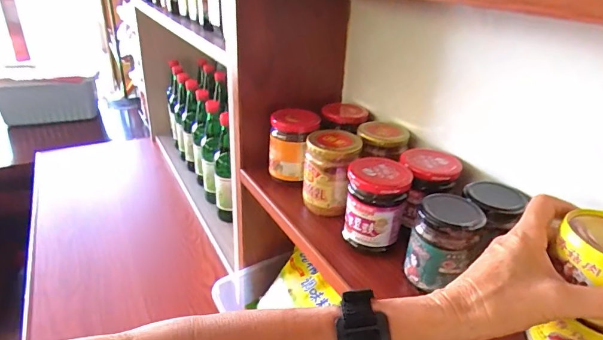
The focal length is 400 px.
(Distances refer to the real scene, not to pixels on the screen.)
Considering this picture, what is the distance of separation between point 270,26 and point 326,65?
15.7cm

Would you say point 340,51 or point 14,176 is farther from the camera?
point 14,176

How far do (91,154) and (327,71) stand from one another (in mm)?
964

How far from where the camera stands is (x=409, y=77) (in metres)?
0.564

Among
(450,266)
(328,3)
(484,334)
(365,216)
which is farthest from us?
(328,3)

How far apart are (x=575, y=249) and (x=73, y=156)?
135.4 centimetres

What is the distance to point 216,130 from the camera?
95.4 centimetres

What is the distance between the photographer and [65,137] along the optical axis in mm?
1390

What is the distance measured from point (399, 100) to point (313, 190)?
231 mm

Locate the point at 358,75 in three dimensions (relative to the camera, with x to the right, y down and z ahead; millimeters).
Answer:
(82, -136, 574)

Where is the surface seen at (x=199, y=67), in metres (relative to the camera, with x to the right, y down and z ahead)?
(-0.279, -0.279, 1.091)

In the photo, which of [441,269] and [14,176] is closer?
[441,269]

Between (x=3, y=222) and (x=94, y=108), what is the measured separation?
0.445 metres

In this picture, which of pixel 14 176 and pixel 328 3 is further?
pixel 14 176

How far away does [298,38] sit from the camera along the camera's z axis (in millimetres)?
539

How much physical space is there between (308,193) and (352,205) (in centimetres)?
7.9

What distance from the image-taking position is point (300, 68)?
645 millimetres

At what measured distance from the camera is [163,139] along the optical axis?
1.209 m

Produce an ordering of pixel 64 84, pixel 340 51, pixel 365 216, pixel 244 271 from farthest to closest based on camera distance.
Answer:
pixel 64 84
pixel 244 271
pixel 340 51
pixel 365 216

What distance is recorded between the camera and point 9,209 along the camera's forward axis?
1.141 m

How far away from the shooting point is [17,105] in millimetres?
1323

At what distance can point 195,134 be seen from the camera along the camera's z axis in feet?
3.181

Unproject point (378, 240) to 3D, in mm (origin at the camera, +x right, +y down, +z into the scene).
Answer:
(80, 74, 415)
